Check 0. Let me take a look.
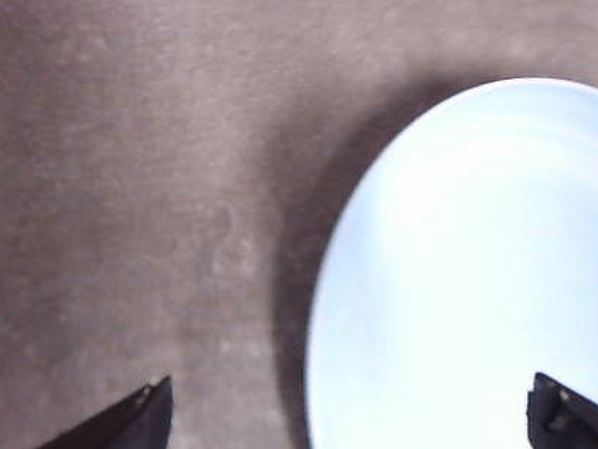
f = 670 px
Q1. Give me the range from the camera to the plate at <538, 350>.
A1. 9.1 inches

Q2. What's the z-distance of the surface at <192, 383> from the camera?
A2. 7.6 inches

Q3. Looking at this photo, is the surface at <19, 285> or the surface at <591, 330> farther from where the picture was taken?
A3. The surface at <591, 330>

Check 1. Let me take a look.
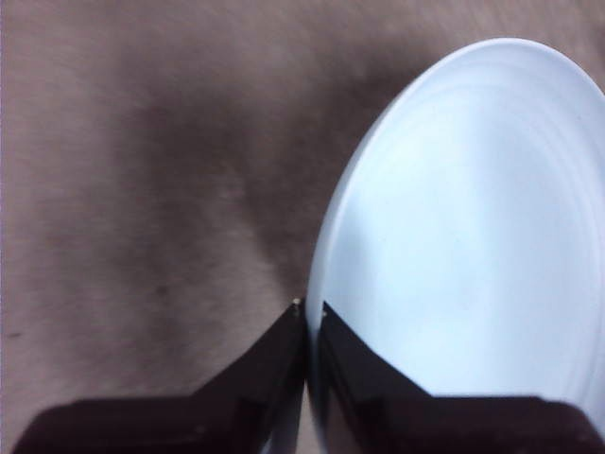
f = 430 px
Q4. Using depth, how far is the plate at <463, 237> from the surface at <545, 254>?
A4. 2.2 inches

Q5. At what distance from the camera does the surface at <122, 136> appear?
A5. 9.9 inches

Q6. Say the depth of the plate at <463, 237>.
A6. 7.4 inches

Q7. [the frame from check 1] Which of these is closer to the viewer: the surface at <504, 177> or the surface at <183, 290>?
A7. The surface at <504, 177>

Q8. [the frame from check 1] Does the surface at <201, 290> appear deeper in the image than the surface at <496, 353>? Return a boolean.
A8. True

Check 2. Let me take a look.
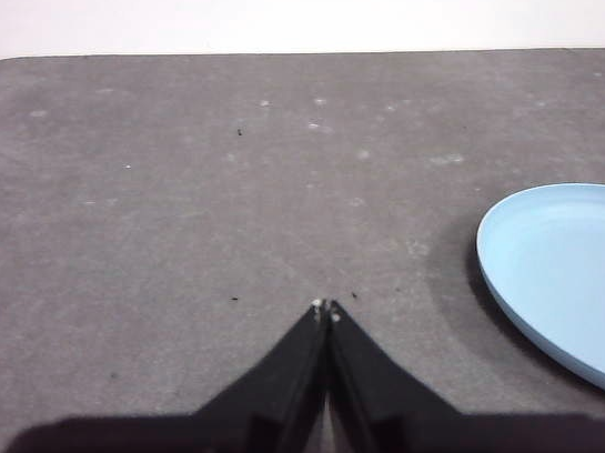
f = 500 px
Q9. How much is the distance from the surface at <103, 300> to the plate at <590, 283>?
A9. 11.7 inches

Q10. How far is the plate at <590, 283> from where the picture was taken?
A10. 12.2 inches

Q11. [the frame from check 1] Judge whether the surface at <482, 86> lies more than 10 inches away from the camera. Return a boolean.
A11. False

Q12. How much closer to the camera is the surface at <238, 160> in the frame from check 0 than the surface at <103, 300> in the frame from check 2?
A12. 3.6 inches

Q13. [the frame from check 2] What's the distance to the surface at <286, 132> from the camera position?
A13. 20.1 inches

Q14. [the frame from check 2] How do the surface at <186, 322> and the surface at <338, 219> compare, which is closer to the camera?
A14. The surface at <186, 322>

